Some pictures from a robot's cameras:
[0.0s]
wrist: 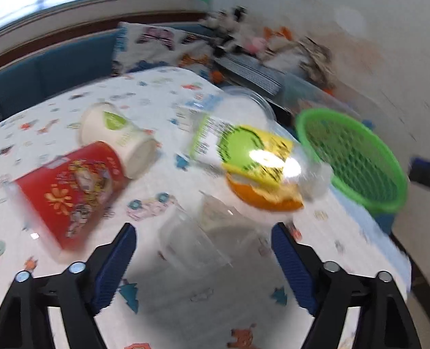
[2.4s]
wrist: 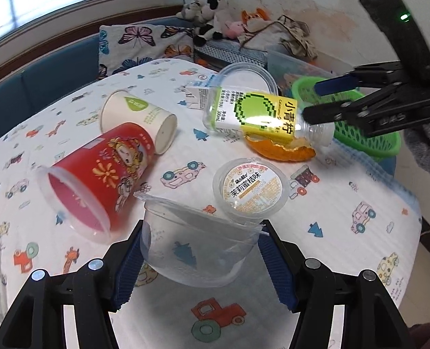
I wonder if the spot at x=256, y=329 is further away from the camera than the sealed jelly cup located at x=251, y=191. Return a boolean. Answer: false
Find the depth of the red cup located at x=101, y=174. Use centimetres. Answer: Maybe 15.0 centimetres.
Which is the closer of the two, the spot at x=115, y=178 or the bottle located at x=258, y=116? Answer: That would be the spot at x=115, y=178.
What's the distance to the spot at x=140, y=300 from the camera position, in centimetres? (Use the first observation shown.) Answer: It's 14.5 centimetres away.
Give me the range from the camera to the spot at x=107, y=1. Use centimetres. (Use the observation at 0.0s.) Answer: I'd say 113.1 centimetres.
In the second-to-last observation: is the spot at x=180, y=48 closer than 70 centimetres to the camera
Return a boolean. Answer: false
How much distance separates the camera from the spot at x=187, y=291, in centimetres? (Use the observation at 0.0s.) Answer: It's roughly 15.7 centimetres from the lens.
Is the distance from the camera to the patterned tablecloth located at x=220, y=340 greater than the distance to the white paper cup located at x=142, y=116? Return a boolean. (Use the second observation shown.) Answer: false
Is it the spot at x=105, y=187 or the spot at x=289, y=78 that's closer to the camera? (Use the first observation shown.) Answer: That's the spot at x=105, y=187.
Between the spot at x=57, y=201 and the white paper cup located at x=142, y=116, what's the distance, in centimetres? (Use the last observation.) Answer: About 13.4 centimetres apart.
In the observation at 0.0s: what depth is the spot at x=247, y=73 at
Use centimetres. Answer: Estimated at 107.7 centimetres.
